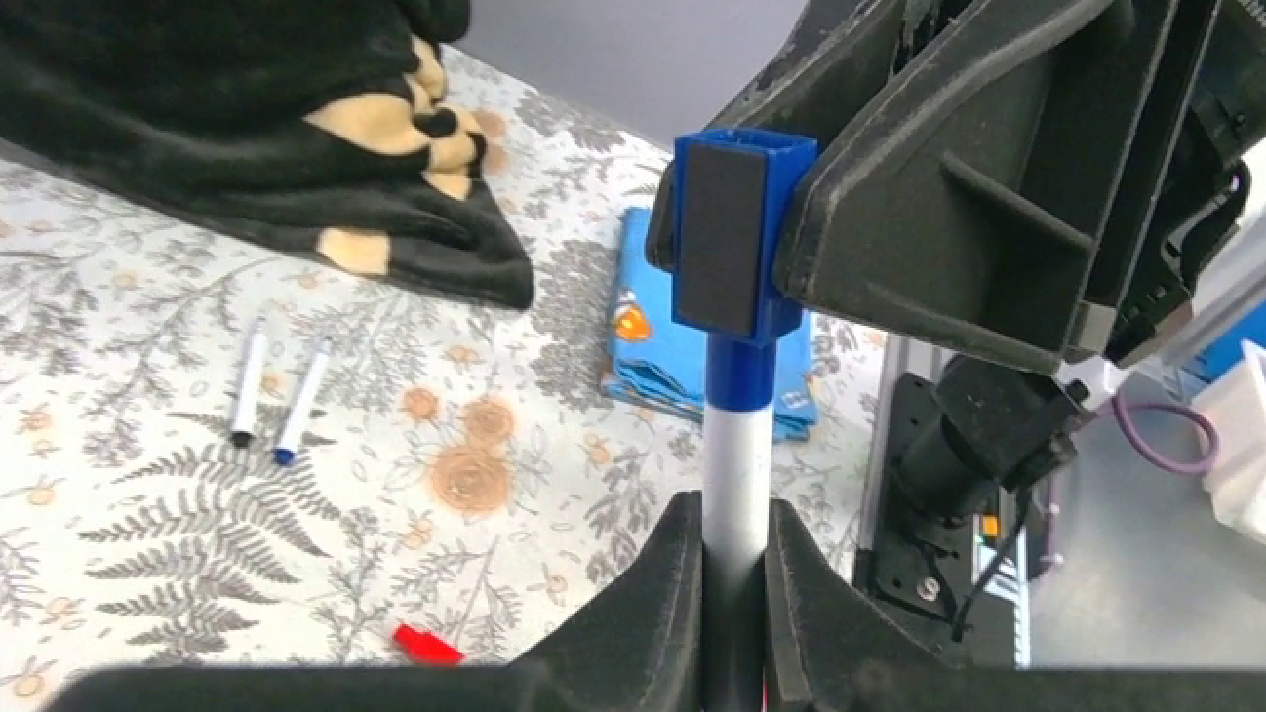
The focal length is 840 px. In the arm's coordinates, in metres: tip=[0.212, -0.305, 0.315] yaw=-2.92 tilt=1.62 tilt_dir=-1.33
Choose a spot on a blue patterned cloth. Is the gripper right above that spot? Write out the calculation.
Blue patterned cloth: pixel (658, 350)
Going straight down, the gripper lands at: (738, 508)
Gap right in the picture ≈ 0.037 m (measured in the arm's xy plane; from this camera angle, the point appears left of the landing spot)
Gap up in the picture ≈ 0.307 m
Picture right, in the arm's axes = (cos(yaw), sin(yaw)) = (cos(-2.92), sin(-2.92)) = (-0.976, -0.220)
Picture up, in the arm's axes = (-sin(yaw), cos(yaw)) = (0.220, -0.976)
Move = gap right × picture right + gap up × picture up = 0.037 × (-0.976, -0.220) + 0.307 × (0.220, -0.976) = (0.031, -0.308) m
Goal = tip + move = (0.212, -0.305) + (0.031, -0.308) = (0.243, -0.613) m
Distance to move = √(0.031² + (-0.308)²) = 0.310 m
Lined up (within 0.02 m)? 0.310 ≥ 0.02, so no
